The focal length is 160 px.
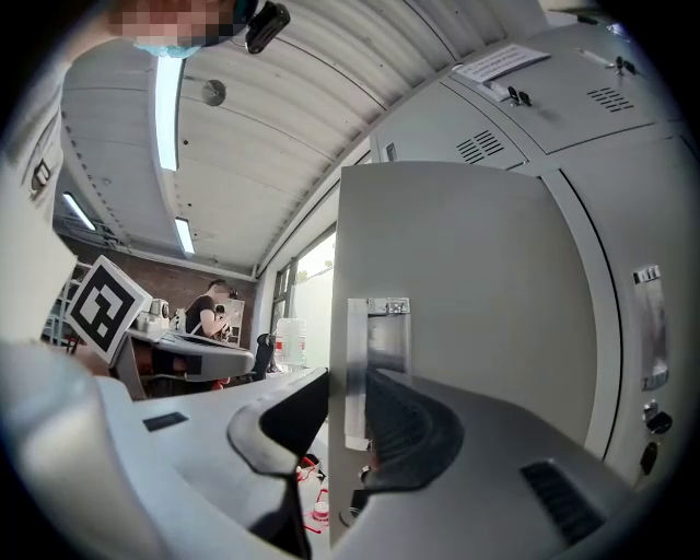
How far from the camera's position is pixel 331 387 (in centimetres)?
10.2

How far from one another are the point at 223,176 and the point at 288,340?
2.037 m

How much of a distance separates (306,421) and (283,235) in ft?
8.921

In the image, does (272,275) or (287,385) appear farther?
(272,275)

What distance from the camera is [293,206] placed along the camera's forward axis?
2.102m

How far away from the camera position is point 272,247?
2820mm

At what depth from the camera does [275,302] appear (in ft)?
10.880

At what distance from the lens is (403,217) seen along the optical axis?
12.0cm

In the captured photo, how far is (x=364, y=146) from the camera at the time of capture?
46.45 inches

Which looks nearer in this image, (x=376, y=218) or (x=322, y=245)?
(x=376, y=218)

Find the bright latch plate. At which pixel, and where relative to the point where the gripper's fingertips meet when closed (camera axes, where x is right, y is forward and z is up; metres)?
(378,328), offset (0.027, 0.001, 0.024)

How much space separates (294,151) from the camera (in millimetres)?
1355

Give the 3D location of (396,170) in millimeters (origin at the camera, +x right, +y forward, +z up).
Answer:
(42, 128, 104)

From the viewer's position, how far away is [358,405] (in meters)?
0.099

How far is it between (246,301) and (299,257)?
205.4cm

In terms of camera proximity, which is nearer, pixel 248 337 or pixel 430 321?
pixel 430 321

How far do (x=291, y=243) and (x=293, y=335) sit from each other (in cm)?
169.1

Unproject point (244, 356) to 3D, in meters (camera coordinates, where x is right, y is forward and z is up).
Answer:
(-0.116, 0.156, -0.078)
